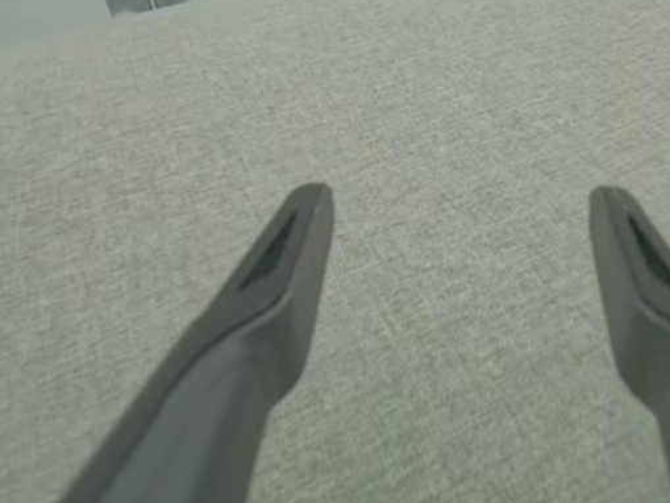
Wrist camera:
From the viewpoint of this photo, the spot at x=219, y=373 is 8 cm away.
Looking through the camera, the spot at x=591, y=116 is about 19 cm away.
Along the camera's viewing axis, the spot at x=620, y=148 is 18 cm out.
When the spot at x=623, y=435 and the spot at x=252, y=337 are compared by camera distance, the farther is the spot at x=623, y=435.
